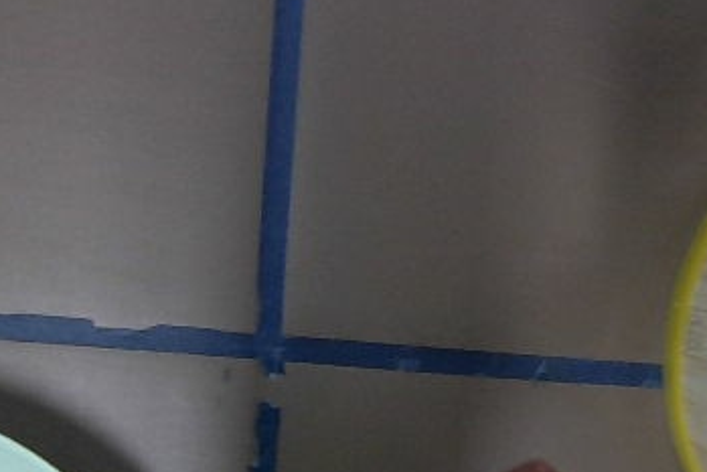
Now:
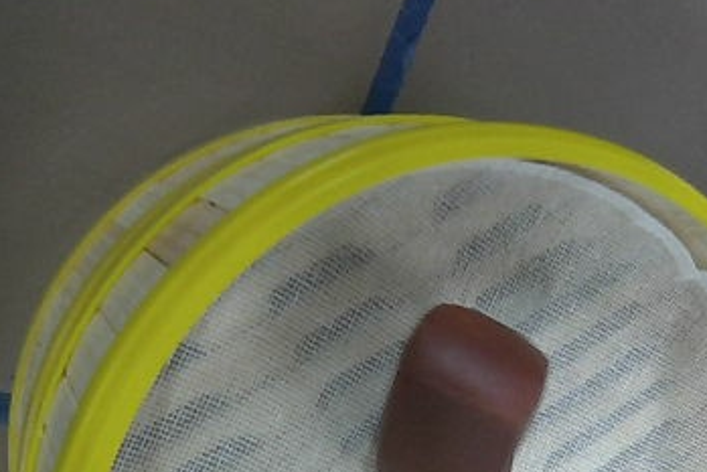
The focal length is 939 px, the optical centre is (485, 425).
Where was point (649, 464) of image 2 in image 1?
out of view
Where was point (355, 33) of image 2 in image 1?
out of view
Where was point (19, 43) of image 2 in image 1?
[643, 94]
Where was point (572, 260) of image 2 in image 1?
out of view
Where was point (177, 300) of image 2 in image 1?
out of view
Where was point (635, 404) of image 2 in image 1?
out of view
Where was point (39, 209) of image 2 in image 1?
[666, 216]
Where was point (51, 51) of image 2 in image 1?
[664, 94]
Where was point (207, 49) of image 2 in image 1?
out of view
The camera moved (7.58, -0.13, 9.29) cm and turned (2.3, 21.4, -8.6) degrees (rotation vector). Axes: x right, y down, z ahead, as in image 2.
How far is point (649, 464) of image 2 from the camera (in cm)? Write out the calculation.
Match in image 1: out of view, so can't triangulate
Depth by eye ~ 30.1 cm
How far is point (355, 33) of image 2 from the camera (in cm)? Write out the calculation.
Match in image 1: out of view, so can't triangulate
Depth by eye ~ 31.2 cm
